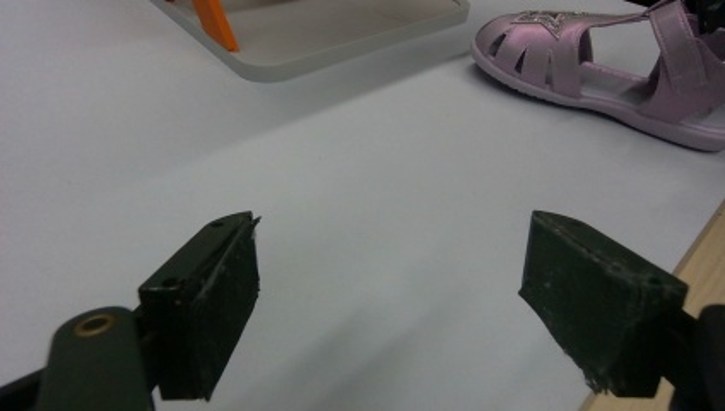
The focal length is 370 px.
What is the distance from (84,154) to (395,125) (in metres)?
0.170

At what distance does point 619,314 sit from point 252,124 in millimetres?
200

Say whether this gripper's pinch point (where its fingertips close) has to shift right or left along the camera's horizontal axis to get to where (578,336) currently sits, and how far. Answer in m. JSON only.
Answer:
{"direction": "right", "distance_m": 0.035}

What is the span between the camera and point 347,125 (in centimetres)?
22.5

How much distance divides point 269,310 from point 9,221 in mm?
121

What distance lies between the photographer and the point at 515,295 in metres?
0.154

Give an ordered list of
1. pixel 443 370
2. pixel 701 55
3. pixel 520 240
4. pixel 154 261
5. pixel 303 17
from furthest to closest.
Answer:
1. pixel 303 17
2. pixel 701 55
3. pixel 520 240
4. pixel 154 261
5. pixel 443 370

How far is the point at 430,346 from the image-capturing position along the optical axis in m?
0.136

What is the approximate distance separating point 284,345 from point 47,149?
16.5 cm

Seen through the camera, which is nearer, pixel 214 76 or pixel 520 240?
pixel 520 240

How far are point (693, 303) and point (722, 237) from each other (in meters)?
0.056

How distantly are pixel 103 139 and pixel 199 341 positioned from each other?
18.2 cm

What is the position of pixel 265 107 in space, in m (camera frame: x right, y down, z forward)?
(-0.060, -0.061, 0.231)

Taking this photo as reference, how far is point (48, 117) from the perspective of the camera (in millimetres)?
206

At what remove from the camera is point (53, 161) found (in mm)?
183

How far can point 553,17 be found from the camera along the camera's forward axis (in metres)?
0.248

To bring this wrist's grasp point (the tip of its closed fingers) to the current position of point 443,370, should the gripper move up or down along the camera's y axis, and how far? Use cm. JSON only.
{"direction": "down", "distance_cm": 5.0}

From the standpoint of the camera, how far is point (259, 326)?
5.33 inches

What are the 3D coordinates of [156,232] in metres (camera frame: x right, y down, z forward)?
(-0.089, 0.011, 0.160)

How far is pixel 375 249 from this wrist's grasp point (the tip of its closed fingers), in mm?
52

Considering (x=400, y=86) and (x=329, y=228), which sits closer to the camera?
(x=329, y=228)

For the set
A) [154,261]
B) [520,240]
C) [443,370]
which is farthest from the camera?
[520,240]

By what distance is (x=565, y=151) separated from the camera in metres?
0.227

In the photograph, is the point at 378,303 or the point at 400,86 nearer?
the point at 378,303

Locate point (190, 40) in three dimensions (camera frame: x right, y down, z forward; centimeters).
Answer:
(-13.3, -12.8, 28.5)

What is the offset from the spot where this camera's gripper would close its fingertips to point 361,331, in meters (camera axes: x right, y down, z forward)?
(-0.010, 0.039, 0.024)

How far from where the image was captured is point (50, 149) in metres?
0.189
